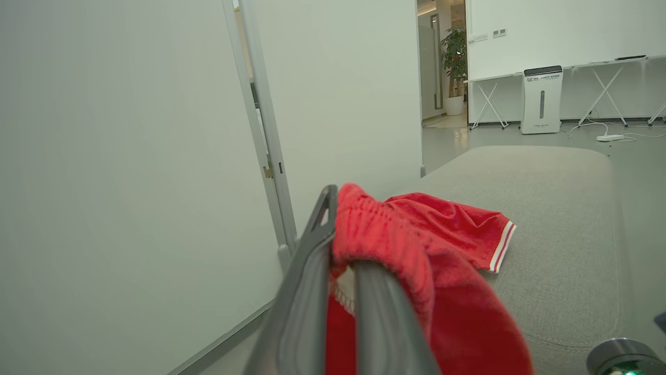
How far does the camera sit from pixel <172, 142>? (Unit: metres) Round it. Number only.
0.58
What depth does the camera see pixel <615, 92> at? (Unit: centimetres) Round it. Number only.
250
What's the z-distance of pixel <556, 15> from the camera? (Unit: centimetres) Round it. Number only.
252
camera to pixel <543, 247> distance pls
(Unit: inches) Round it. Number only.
17
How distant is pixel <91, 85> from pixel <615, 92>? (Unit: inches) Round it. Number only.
159
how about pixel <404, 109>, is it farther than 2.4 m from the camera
No.
